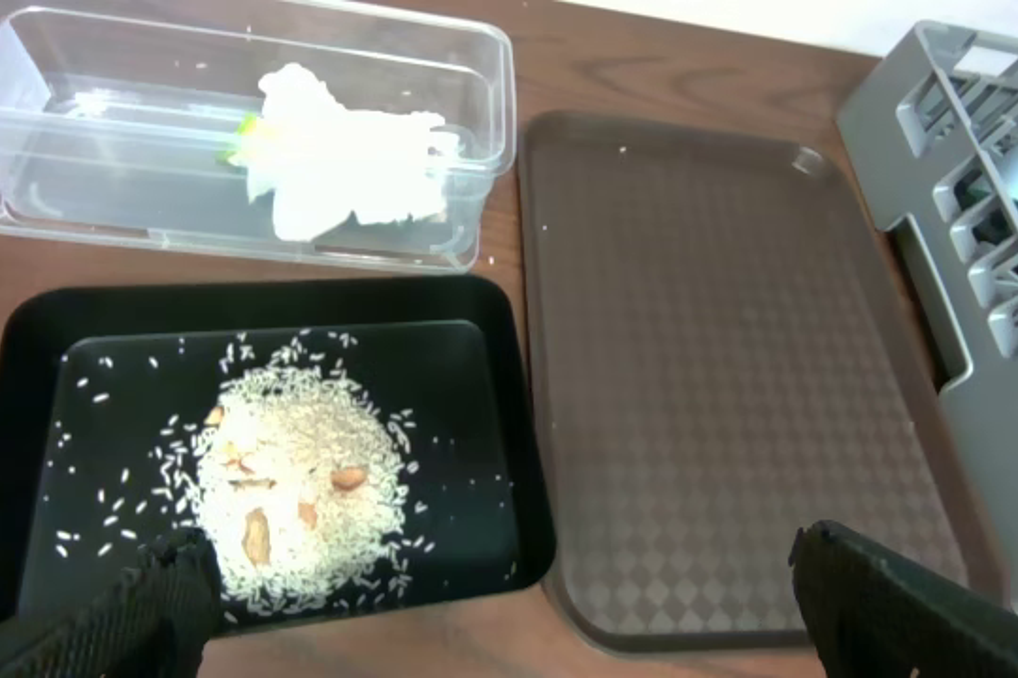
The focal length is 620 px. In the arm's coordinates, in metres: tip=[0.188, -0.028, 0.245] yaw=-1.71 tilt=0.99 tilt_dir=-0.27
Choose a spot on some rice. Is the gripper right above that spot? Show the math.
Rice: at (291, 481)
Spot straight below the gripper: (397, 649)
Error right in the image: about -0.065 m
Error up in the image: about 0.080 m
Image right, in the arm's axes = (cos(yaw), sin(yaw)) = (cos(-1.71), sin(-1.71)) = (-0.139, -0.990)
Image up, in the arm's axes = (-sin(yaw), cos(yaw)) = (0.990, -0.139)
Move = error right * image right + error up * image up = -0.065 * (-0.139, -0.990) + 0.080 * (0.990, -0.139) = (0.088, 0.053) m
New position = tip + move = (0.188, -0.028) + (0.088, 0.053) = (0.276, 0.025) m
Length of the move = sqrt(0.088^2 + 0.053^2) = 0.103 m
Lined up (within 0.02 m)? 0.103 >= 0.02, so no
